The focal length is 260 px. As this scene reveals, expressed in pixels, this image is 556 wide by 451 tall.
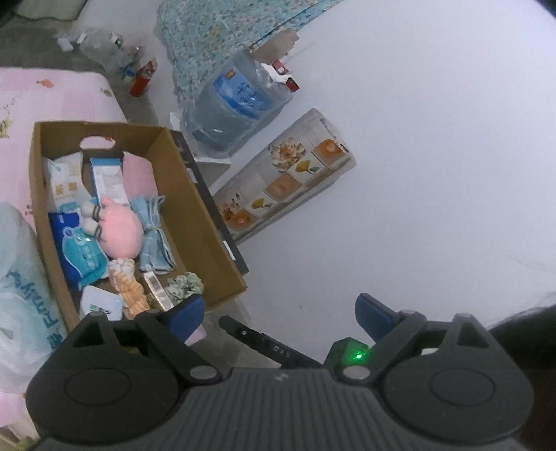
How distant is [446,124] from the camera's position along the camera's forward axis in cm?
66.5

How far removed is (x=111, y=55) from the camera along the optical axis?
43.65 inches

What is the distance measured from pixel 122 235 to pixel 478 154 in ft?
3.166

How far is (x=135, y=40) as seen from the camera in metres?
1.304

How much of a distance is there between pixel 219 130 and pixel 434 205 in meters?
0.782

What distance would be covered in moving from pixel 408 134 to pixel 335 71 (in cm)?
36.3

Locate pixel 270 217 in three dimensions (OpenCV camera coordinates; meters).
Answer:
(-0.036, -0.074, 0.923)

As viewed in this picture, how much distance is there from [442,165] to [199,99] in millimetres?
863

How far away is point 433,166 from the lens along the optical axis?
715mm

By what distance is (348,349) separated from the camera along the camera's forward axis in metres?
0.299

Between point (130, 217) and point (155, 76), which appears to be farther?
point (155, 76)

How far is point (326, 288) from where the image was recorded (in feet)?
3.172

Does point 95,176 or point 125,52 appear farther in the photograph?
point 125,52

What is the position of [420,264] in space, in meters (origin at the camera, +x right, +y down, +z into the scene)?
(0.472, 0.091, 0.785)

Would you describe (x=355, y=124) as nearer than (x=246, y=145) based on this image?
Yes

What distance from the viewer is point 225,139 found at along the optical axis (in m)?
0.896

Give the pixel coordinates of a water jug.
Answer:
(235, 103)

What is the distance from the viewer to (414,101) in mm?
704
